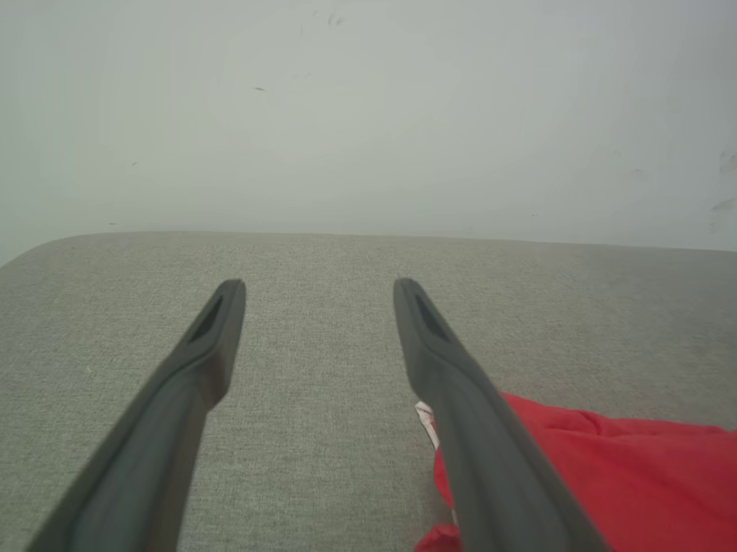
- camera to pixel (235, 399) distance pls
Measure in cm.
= 25
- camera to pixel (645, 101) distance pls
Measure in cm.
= 61
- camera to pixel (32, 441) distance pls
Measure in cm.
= 21
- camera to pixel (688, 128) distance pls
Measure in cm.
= 64
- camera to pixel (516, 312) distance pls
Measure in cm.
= 36
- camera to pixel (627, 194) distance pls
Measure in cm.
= 69
